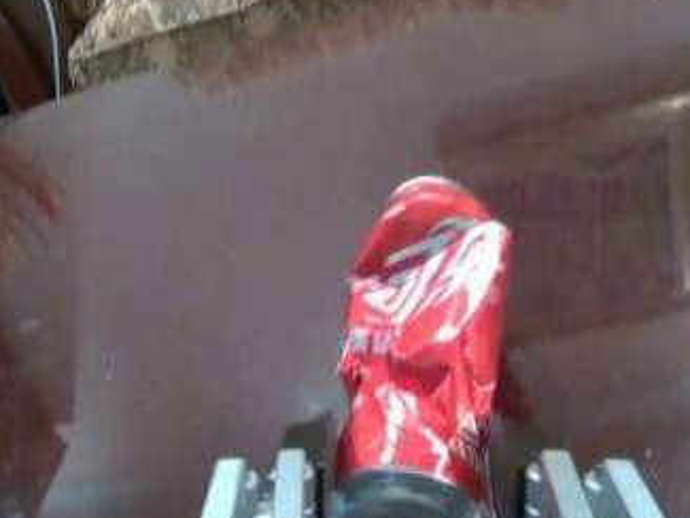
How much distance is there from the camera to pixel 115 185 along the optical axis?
1.743 feet

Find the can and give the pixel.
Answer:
(425, 340)

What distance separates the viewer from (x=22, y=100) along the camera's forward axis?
117.0 centimetres

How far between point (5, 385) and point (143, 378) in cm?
9.5

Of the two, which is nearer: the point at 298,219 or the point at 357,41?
the point at 298,219

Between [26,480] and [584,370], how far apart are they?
10.28 inches

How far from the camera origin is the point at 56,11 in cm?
110.9

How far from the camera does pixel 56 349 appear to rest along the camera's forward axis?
1.331 ft

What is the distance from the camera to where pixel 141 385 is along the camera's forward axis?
35.8cm

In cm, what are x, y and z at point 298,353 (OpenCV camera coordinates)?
(-2.2, 3.4, 33.6)

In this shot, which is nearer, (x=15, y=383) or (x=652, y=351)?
(x=652, y=351)

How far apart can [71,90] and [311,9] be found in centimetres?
43.5

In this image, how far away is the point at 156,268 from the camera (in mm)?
432

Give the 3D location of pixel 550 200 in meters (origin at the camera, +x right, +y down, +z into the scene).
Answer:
(0.106, -0.023, 0.349)

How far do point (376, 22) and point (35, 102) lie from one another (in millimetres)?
796

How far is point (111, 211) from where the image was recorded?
0.506m

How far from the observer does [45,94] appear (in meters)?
1.161

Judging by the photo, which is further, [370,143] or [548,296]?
[370,143]
